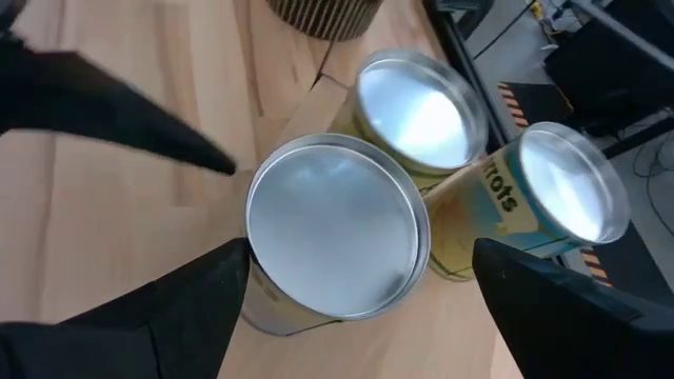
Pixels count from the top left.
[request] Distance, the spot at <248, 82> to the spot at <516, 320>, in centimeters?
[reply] Looks like 28 centimeters.
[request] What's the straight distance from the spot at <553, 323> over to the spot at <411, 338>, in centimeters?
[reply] About 15 centimeters, straight-line.
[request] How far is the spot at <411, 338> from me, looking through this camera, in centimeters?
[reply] Maybe 21 centimeters.
